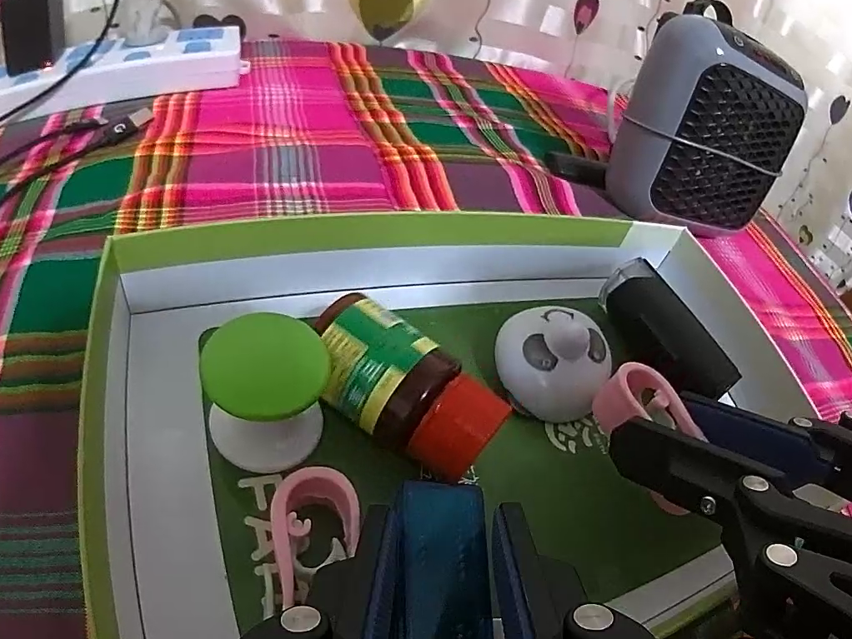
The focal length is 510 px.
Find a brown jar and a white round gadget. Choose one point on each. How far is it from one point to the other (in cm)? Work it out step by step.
Brown jar: pixel (387, 375), depth: about 13.0 cm
White round gadget: pixel (553, 356), depth: about 16.3 cm
Offset across the image: about 5.1 cm
Depth offset = 16.3 - 13.0 = 3.3 cm
Total distance = sqrt(offset across the image^2 + depth offset^2) = sqrt(5.1^2 + 3.3^2) = 6.1 cm
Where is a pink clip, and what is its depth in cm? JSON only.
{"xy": [308, 484], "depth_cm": 12.1}
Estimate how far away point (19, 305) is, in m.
0.143
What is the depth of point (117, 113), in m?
0.232
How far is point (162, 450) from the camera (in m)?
0.130
